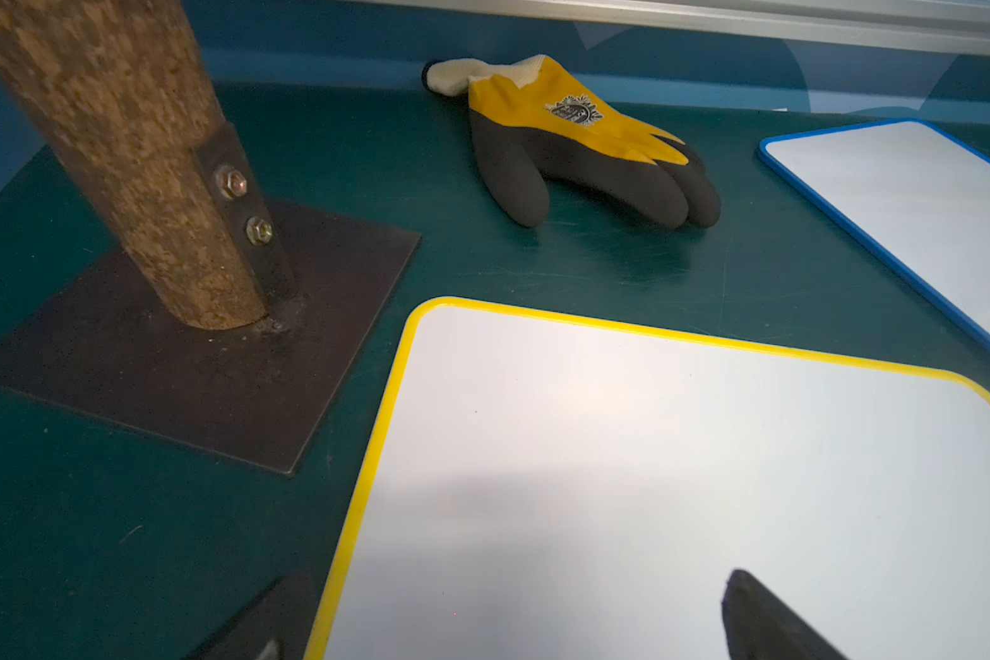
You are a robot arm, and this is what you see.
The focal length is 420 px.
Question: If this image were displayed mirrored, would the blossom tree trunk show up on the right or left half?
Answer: Right.

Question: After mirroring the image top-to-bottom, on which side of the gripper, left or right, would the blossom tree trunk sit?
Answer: Left.

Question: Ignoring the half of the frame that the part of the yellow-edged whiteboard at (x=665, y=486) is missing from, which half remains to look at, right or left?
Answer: Right.

